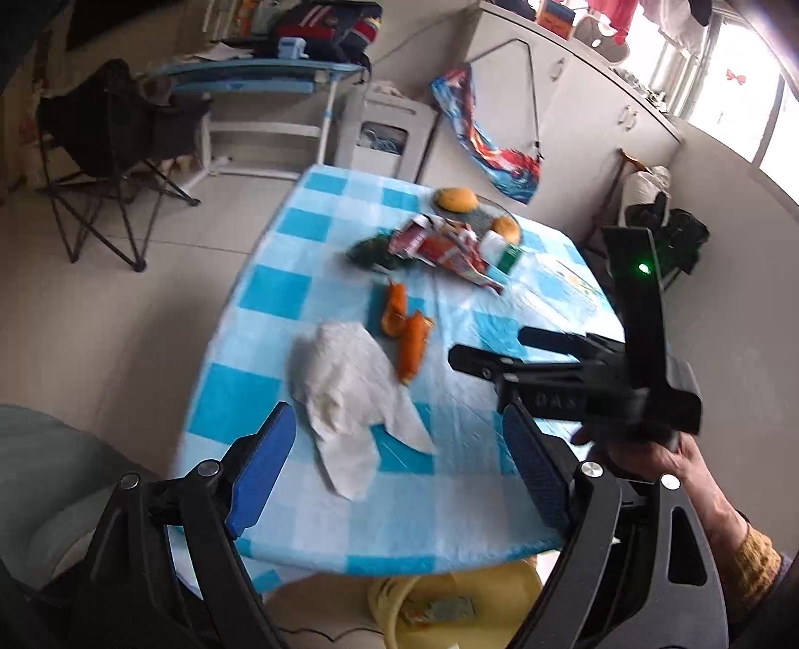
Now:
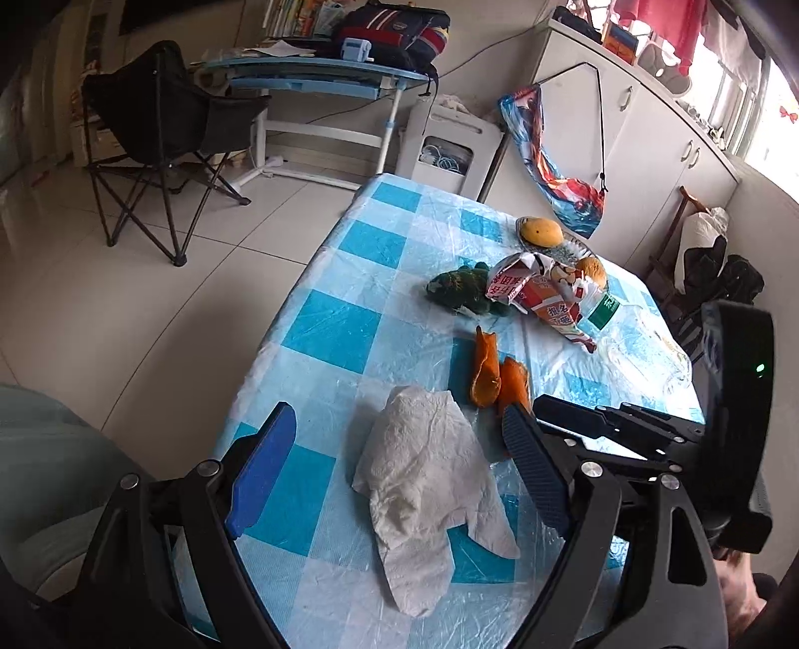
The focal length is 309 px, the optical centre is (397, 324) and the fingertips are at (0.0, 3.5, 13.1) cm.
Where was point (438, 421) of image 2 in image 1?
[351, 342]
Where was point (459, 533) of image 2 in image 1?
[379, 430]
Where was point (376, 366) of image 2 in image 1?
[308, 314]
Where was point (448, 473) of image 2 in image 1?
[364, 381]
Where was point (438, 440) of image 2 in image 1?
[353, 356]
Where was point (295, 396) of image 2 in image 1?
[251, 340]
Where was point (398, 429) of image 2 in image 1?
[321, 349]
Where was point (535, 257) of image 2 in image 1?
[426, 218]
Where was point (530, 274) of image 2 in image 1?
[425, 231]
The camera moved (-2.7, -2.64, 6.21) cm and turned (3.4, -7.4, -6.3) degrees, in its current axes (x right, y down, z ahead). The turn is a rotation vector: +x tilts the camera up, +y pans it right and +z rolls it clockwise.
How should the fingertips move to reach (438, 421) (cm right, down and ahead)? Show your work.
Match in image 1: (351, 342)
Lens distortion: small
Without the rotation = (351, 342) rotated by (-3.4, 7.4, 6.3) degrees = (388, 357)
Parallax in y = 357 - 421 = -64 px
Pixels from centre = 357 - 324 = 33 px
Depth = (focal length * move down - pixels from centre * move ahead) / parallax = (309 * (-2.64) - 33 * 6.21) / (-64) = (-815.76 - 204.93) / (-64) = -1020.69 / (-64) = 15.9 cm
Right of the camera ≈ 2.2 cm
Down from the camera ≈ 5.2 cm
From the fingertips = (right, down, depth) - fingertips = (2.2, 5.2, 15.9) - (0.0, 3.5, 13.1) = (2.2, 1.7, 2.8) cm
Between the fingers? no
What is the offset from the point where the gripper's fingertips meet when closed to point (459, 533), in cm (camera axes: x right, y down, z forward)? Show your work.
Match in image 1: (379, 430)
Lens distortion: too large to triangulate
Depth by eye ≈ 13.2 cm
Right of the camera ≈ 3.3 cm
Down from the camera ≈ 11.0 cm
From the fingertips = (right, down, depth) - fingertips = (3.3, 11.0, 13.2) - (0.0, 3.5, 13.1) = (3.3, 7.5, 0.1) cm
Between the fingers? no
